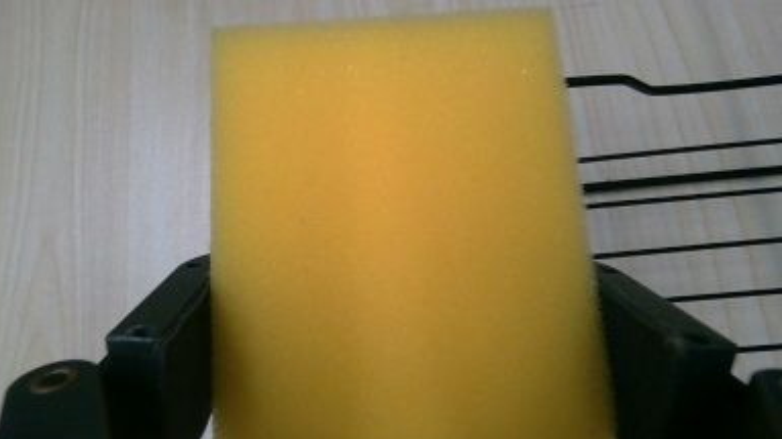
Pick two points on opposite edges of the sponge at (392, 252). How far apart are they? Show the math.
Actual size ≈ 6.5 cm
Edge pixels: (211, 256), (586, 249)
Size in pixels = √((586 - 211)² + (256 - 249)²) = 375 px
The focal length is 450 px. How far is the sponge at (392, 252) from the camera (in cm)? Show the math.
Distance from the camera = focal length × actual size / size in pixels = 450 × 6.5 / 375 = 7.8 cm
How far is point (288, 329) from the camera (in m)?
0.074
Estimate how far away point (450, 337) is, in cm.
7.3
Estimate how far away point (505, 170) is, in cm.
7.7
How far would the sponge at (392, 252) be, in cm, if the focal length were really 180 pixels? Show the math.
Distance from the camera = focal length × actual size / size in pixels = 180 × 6.5 / 375 = 3.1 cm
